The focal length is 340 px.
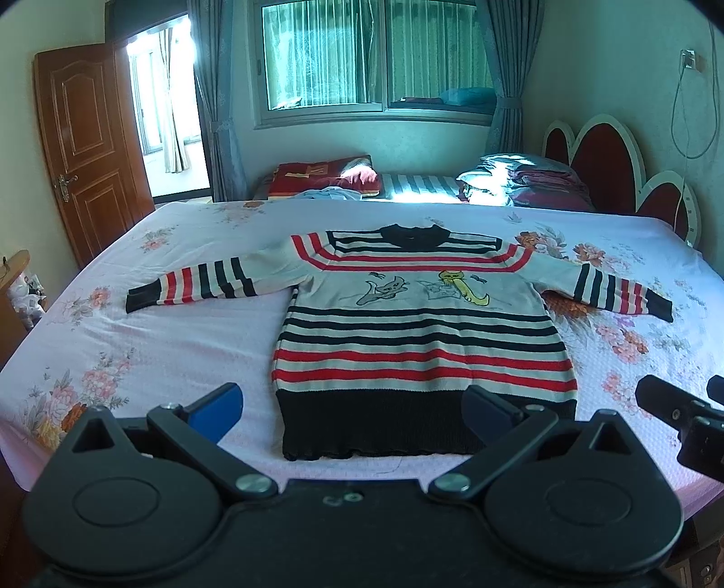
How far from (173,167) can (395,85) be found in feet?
9.481

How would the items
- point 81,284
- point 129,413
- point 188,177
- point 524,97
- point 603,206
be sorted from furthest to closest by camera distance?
point 188,177 → point 524,97 → point 603,206 → point 81,284 → point 129,413

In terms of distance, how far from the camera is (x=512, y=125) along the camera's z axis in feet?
6.105

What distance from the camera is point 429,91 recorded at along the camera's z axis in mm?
2044

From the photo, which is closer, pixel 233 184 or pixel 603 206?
pixel 603 206

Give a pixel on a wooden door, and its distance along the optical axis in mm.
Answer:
(86, 149), 1688 mm

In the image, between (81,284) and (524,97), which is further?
(524,97)

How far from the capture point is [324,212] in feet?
2.914

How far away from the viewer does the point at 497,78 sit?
5.581 ft

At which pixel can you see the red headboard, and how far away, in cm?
[607,168], 130.1 cm

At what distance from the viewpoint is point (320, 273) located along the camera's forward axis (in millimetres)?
638

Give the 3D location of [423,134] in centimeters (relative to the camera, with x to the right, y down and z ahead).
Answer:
(47.8, -116.8, 205.1)

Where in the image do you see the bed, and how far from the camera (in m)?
(136, 335), 0.502 m

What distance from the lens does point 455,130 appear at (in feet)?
6.611

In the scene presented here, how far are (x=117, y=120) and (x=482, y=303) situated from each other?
290.9cm

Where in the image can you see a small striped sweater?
[421,326]

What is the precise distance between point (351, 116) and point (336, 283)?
1.856 meters

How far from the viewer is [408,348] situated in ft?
1.567

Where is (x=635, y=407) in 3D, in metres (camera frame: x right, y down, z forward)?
(0.412, 0.148, 0.347)

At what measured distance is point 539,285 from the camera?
1.921 ft

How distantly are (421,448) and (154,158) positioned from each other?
4.517 metres
